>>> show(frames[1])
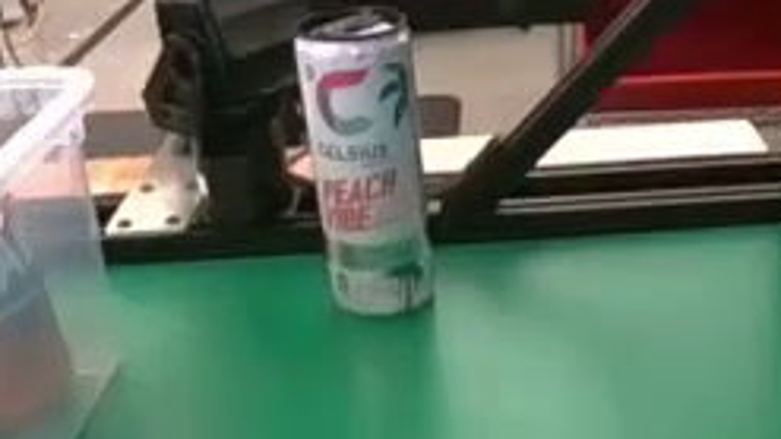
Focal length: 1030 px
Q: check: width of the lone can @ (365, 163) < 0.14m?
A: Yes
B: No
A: A
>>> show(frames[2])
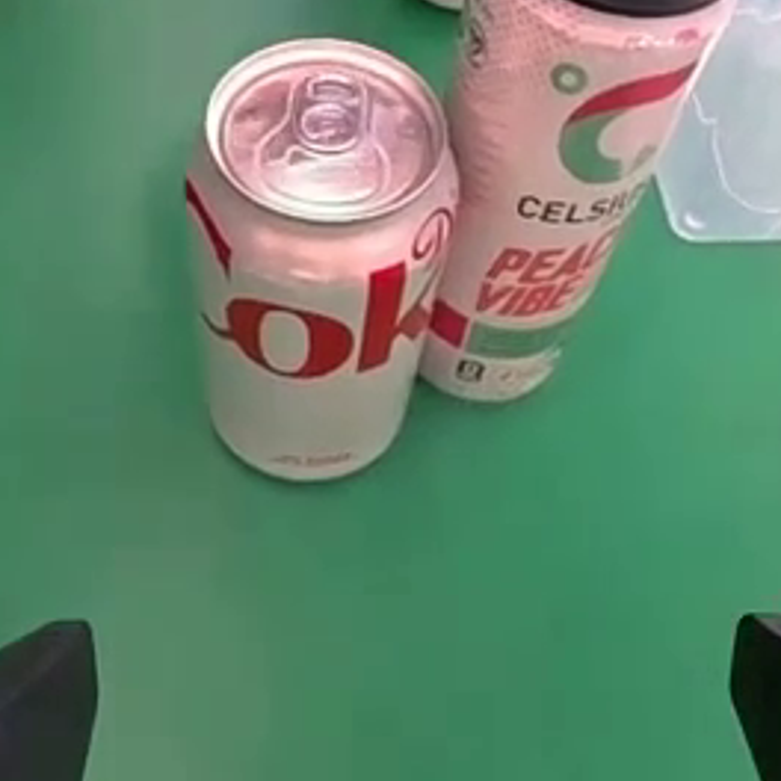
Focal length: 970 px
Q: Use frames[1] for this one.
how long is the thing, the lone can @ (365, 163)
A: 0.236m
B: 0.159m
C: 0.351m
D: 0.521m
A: B
